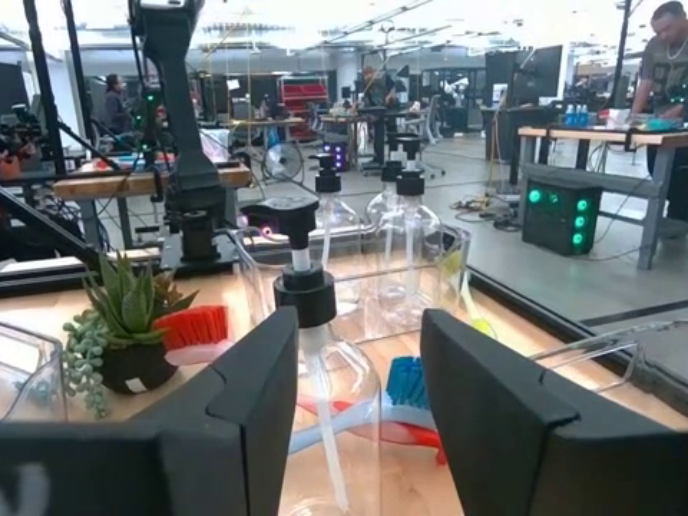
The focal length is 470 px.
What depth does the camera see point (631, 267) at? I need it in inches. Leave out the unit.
126.1
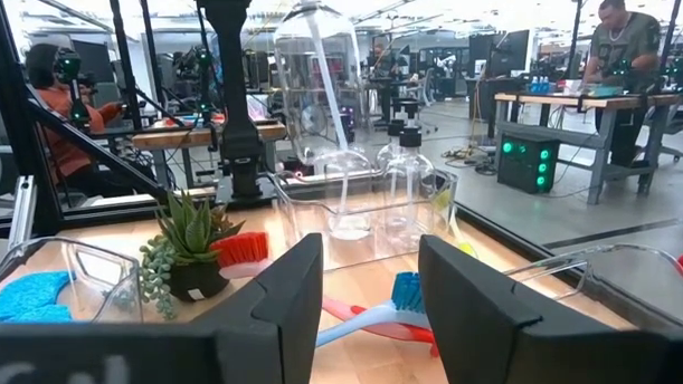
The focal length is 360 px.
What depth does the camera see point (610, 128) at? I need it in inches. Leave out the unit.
112.6
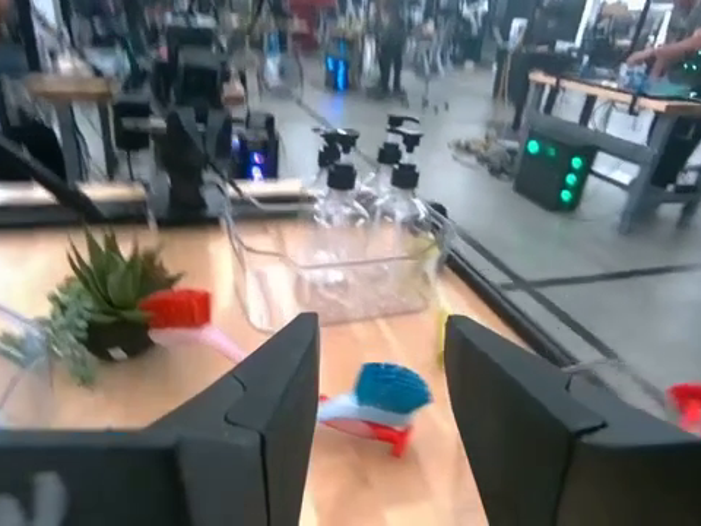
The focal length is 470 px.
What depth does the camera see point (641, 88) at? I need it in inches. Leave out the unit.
116.3
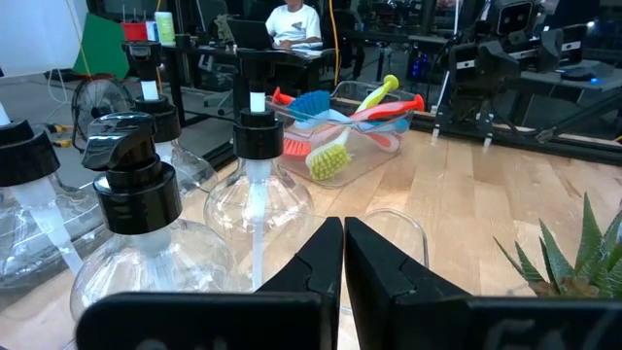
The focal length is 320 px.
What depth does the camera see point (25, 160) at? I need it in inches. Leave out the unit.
6.1
